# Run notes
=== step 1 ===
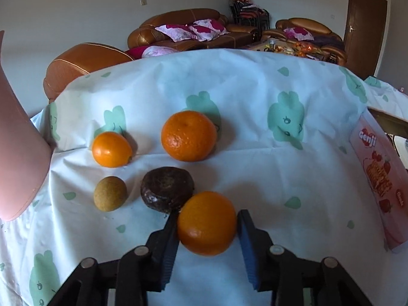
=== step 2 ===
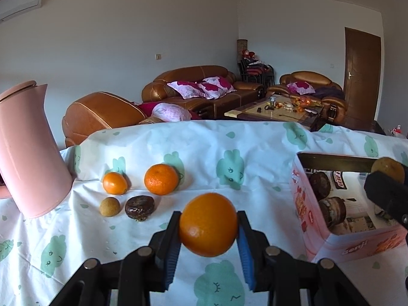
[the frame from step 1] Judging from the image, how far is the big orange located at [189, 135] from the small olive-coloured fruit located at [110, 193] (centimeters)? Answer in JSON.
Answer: {"result_cm": 7.6}
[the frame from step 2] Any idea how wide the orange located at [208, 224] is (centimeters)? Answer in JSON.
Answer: {"result_cm": 3.4}
